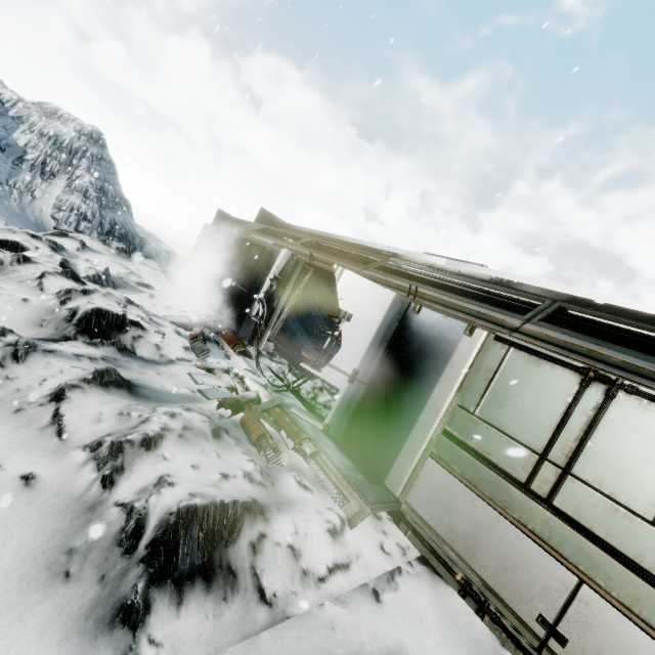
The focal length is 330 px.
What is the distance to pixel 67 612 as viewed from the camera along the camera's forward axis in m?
2.28

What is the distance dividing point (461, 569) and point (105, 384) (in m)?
4.82

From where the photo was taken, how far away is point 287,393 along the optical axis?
6.73 meters

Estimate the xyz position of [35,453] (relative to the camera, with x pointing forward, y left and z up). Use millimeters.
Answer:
(3141, 2802, -1212)

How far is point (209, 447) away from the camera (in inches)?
147

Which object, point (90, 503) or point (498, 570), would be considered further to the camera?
point (498, 570)

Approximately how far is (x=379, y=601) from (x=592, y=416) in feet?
9.36

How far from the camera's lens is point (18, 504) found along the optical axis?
2727 mm

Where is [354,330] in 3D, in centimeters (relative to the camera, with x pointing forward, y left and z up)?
(563, -47, -4)

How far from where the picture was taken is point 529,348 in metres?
3.93

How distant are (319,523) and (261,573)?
88 cm

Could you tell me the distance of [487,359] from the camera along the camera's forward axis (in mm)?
4234

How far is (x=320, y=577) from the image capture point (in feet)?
10.8

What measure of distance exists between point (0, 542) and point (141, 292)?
9.06 m

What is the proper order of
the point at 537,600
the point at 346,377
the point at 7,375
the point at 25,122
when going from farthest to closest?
the point at 25,122, the point at 346,377, the point at 7,375, the point at 537,600

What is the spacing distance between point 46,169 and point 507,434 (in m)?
19.5

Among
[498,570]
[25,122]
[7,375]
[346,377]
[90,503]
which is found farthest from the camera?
[25,122]

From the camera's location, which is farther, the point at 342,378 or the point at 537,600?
the point at 342,378

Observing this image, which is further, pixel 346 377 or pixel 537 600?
pixel 346 377

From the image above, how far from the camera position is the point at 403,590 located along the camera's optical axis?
3496mm

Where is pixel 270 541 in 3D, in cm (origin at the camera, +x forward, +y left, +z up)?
(322, 56, -211)

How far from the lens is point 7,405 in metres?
3.63

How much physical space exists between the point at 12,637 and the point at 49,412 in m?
2.07
